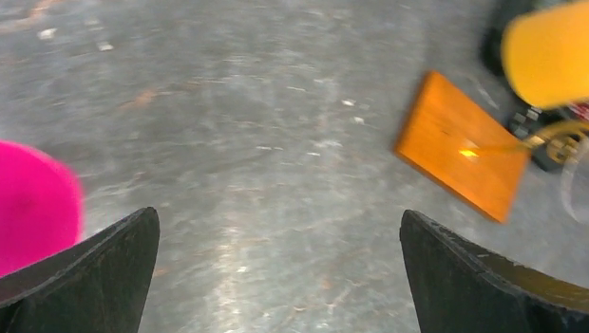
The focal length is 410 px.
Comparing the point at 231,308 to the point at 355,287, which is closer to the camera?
the point at 231,308

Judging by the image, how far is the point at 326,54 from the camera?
47.5cm

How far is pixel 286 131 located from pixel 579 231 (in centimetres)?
56.1

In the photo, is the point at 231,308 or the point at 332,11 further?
the point at 332,11

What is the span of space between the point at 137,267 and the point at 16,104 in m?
0.301

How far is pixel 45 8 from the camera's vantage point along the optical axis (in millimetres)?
352

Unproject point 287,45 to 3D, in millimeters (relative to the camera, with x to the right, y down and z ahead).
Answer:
(-8, -134, 454)

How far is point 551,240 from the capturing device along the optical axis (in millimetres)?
660

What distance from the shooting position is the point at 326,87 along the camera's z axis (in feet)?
1.560

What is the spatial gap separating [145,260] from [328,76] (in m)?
0.381

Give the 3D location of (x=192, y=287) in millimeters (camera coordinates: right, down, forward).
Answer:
(-103, 122, 410)

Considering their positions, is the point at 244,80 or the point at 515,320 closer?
the point at 515,320

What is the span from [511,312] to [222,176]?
0.364m

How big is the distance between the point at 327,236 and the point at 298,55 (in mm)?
209

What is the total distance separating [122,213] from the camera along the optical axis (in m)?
0.381

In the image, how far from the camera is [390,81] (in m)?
0.516

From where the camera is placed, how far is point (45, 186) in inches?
8.91

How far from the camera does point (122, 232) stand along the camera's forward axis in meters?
0.113

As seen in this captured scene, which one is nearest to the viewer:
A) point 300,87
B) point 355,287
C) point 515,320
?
point 515,320

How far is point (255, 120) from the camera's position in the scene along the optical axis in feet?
1.437

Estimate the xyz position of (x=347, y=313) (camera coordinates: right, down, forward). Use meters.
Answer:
(0.063, 0.176, 0.491)

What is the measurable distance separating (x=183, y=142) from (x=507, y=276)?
35.8cm

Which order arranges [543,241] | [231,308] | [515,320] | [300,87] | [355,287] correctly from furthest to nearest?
[543,241] > [355,287] > [300,87] > [231,308] > [515,320]
